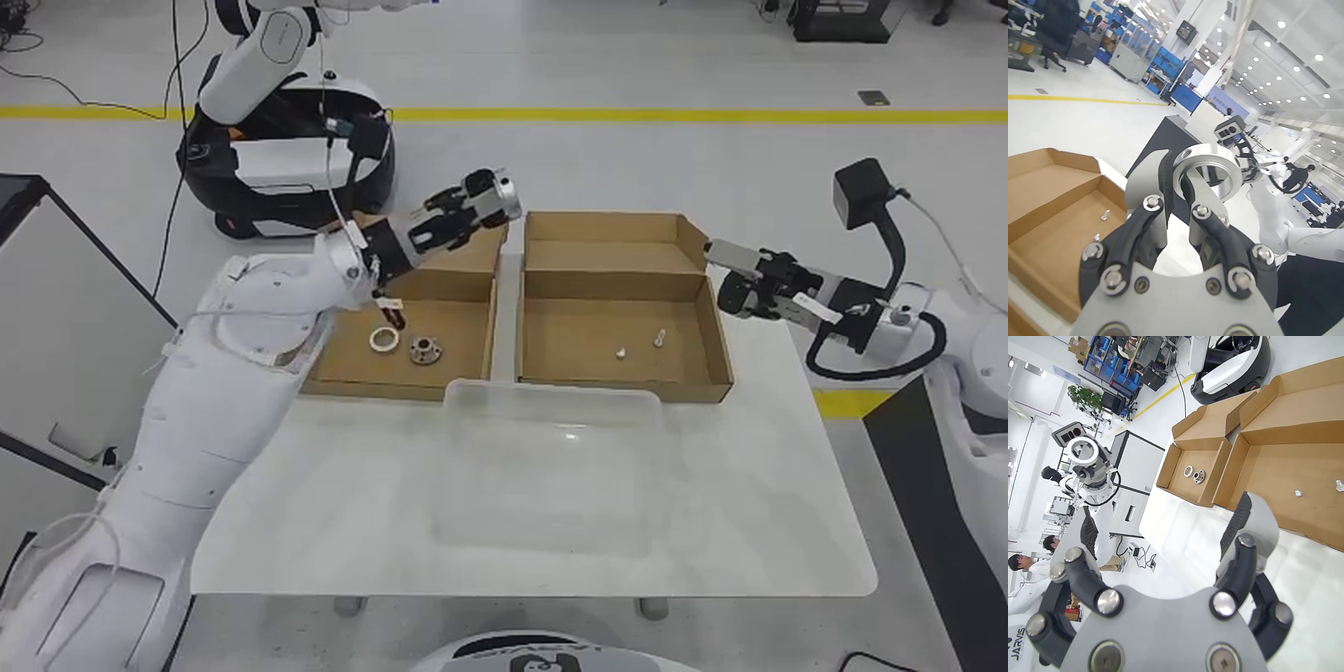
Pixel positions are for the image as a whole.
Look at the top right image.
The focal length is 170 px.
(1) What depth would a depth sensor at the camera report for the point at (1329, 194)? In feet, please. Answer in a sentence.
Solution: It's roughly 18.3 feet from the lens.
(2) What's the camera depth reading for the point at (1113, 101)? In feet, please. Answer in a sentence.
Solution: It's roughly 11.3 feet from the lens.
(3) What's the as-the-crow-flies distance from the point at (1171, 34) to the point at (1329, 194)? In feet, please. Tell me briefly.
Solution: Roughly 24.9 feet in a straight line.
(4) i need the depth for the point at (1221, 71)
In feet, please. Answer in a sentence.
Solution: Its depth is about 22.3 feet.
